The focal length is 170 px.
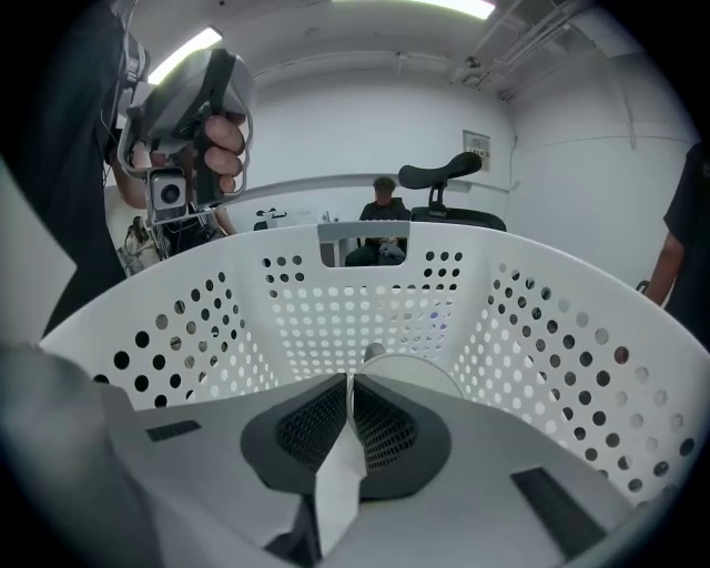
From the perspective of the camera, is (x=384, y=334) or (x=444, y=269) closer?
(x=444, y=269)

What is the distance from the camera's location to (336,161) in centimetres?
197.7

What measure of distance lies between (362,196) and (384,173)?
0.45 meters

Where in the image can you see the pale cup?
(413, 375)

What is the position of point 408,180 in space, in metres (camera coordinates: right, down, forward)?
(0.235, -0.454, 0.602)

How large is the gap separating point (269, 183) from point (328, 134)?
1.13 m

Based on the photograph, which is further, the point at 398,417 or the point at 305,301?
the point at 305,301

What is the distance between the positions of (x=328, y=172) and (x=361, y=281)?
2.53 m

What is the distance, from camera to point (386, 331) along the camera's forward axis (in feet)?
0.60

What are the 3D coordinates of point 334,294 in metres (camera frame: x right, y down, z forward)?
(-0.017, 0.004, 0.165)

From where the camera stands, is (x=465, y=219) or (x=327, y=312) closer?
(x=327, y=312)

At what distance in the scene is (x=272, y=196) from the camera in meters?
2.28

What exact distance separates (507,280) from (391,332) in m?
0.13

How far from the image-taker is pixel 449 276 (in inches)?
6.07

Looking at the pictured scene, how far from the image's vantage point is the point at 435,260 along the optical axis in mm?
150

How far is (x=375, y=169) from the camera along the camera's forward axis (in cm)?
198.5

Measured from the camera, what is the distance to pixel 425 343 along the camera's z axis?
19.1cm

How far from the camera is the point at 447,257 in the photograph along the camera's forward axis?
0.490 feet
